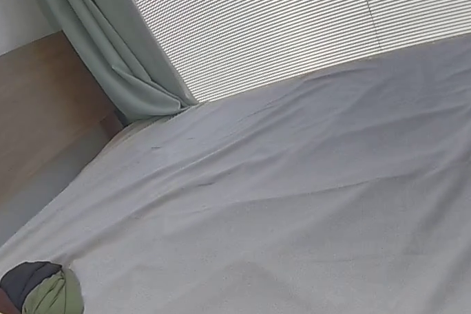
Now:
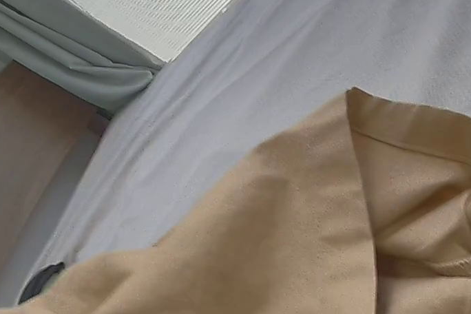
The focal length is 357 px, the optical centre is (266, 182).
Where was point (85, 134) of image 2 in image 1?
[96, 128]
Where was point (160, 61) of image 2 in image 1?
[192, 98]
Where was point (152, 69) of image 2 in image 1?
[183, 103]
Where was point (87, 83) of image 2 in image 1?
[121, 88]
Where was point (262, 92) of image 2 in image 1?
[299, 231]
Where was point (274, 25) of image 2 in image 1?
[319, 160]
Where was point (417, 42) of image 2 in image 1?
[423, 274]
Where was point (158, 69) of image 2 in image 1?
[189, 105]
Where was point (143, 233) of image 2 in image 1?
[164, 293]
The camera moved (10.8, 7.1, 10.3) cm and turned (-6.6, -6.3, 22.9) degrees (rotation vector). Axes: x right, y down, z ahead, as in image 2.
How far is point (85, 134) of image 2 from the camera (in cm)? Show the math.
Match in image 1: (96, 128)
Lens distortion: too large to triangulate
Depth by eye ≈ 129.1 cm
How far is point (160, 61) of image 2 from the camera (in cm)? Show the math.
Match in image 1: (192, 98)
Lens distortion: too large to triangulate
Depth by eye ≈ 124.0 cm
